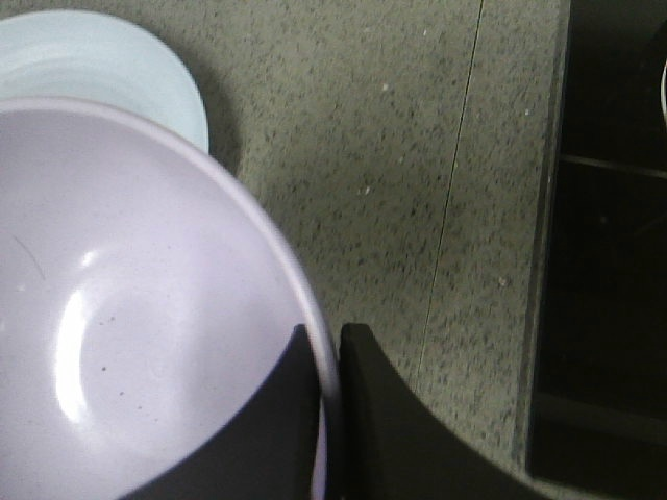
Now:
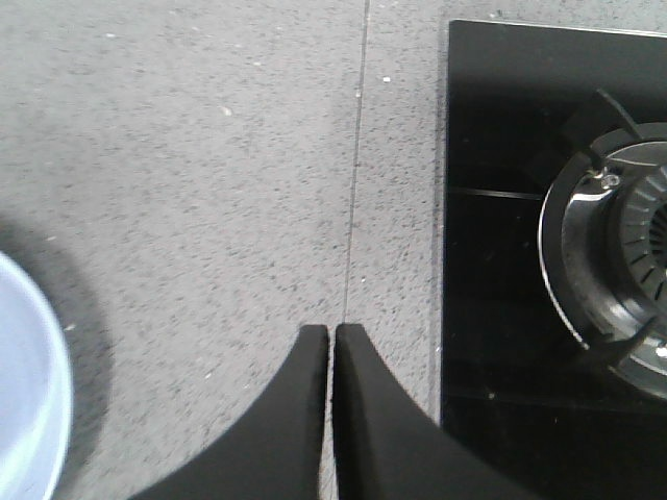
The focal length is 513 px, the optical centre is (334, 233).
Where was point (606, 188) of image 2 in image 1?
out of view
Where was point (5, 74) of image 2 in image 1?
out of view
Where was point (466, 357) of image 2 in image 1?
[580, 183]
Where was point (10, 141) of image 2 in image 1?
out of view
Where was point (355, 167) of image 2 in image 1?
[480, 17]
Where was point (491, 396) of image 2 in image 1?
[604, 218]
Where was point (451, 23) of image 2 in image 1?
out of view
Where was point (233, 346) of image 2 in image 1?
[351, 154]
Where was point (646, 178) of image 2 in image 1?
out of view
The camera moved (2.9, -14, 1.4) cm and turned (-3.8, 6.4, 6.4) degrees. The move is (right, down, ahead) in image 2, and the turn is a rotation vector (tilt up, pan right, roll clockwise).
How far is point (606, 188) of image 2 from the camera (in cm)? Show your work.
Match in image 1: out of view, so can't triangulate
Depth by eye: about 32.9 cm
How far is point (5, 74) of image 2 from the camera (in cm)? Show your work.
Match in image 1: out of view, so can't triangulate
Depth by eye: about 36.5 cm
